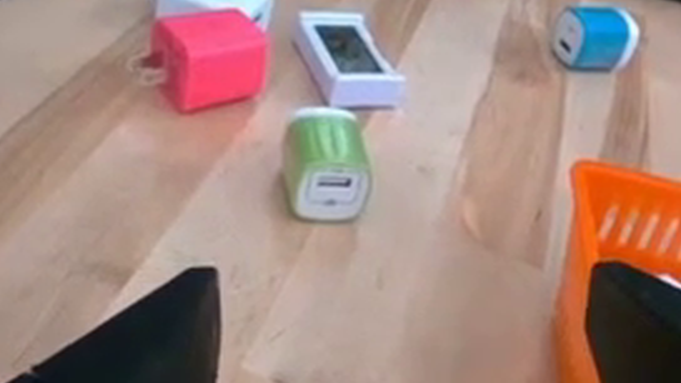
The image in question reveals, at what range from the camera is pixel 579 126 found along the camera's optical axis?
403 mm

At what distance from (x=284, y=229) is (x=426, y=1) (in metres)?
0.229

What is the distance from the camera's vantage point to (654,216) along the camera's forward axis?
277mm

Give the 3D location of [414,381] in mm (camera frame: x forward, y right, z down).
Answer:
(260, 23, 60)

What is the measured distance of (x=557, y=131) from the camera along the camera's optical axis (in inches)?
15.53

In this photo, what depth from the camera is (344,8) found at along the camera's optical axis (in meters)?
0.451

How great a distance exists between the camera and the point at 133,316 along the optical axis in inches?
3.55

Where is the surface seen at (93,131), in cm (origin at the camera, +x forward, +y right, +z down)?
(32.5, -9.8, -2.4)

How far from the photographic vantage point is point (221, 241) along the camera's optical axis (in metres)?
0.293

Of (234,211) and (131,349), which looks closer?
(131,349)

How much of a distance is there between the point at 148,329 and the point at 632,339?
5.4cm

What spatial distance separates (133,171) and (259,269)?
67mm

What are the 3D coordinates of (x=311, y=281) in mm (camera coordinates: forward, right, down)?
(286, -10, 31)

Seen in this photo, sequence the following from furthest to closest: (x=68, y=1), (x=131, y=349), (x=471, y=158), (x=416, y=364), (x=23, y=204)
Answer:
1. (x=68, y=1)
2. (x=471, y=158)
3. (x=23, y=204)
4. (x=416, y=364)
5. (x=131, y=349)

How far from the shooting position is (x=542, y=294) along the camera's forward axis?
11.93 inches

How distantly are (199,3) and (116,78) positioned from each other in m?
0.054

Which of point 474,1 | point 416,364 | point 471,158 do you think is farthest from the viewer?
point 474,1

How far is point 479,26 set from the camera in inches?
18.50

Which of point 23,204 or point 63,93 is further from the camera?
point 63,93

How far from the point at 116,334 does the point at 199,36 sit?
26.5 centimetres

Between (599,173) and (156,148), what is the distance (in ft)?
0.551

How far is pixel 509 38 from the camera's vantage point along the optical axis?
462 mm
